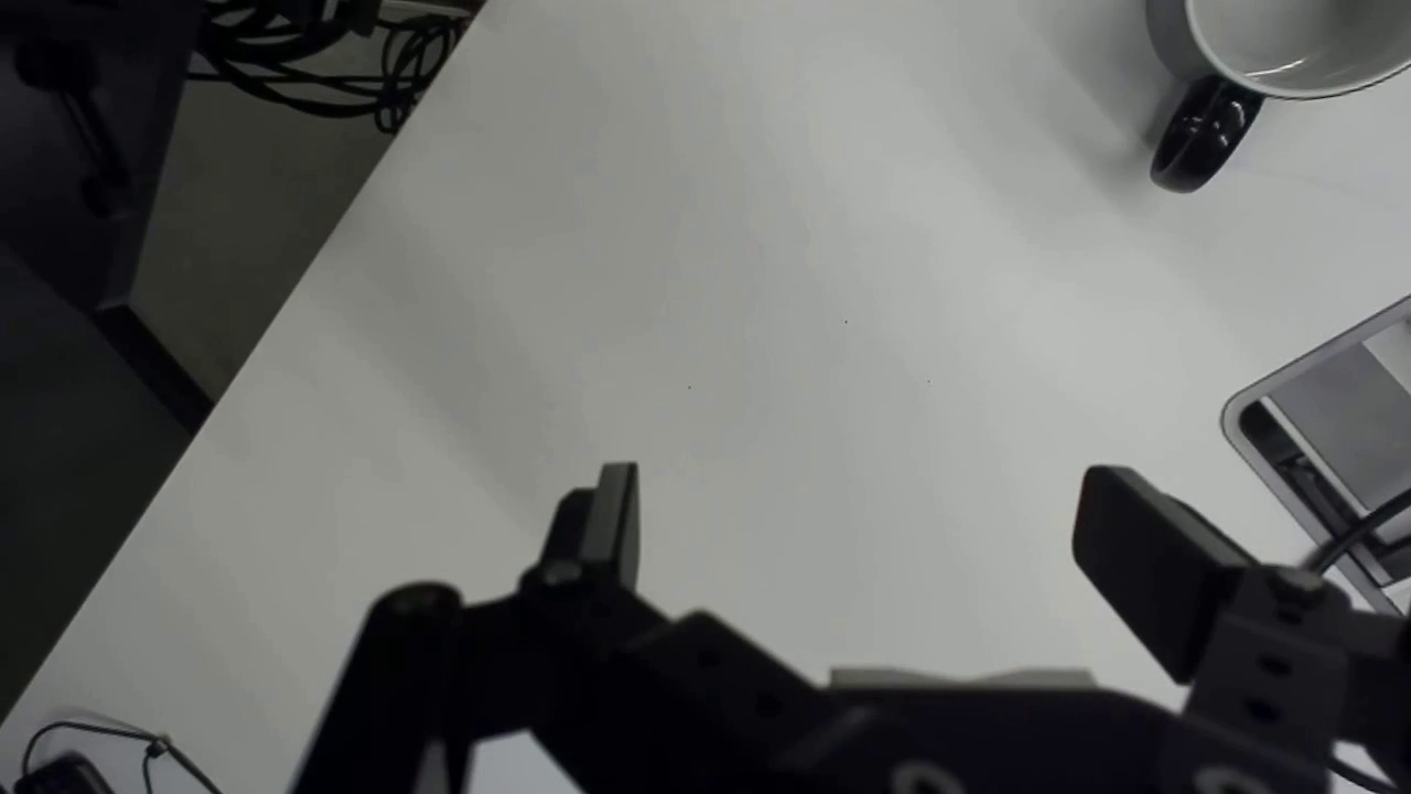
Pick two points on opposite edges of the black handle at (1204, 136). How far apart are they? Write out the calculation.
Real size: about 2.9 cm
Edge pixels: (1172, 118), (1232, 152)
Apparent size = sqrt((1232 - 1172)^2 + (152 - 118)^2) = 69 px
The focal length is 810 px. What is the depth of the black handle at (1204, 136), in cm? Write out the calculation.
Distance from the camera = focal length * real size / apparent size = 810 * 2.9 / 69 = 34.0 cm
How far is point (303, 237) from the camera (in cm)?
166.8
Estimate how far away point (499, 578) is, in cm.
63.6
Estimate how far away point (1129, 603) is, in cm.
14.3
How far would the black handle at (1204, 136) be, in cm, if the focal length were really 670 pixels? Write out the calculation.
Distance from the camera = focal length * real size / apparent size = 670 * 2.9 / 69 = 28.2 cm
